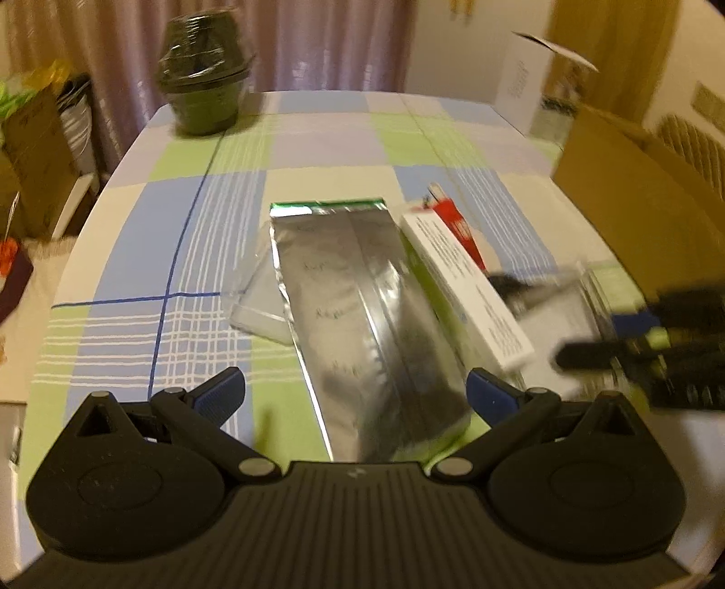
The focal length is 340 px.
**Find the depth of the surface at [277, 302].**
Around 9.6 inches

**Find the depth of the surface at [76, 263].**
Around 9.6 inches

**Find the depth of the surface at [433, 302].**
Around 7.7 inches

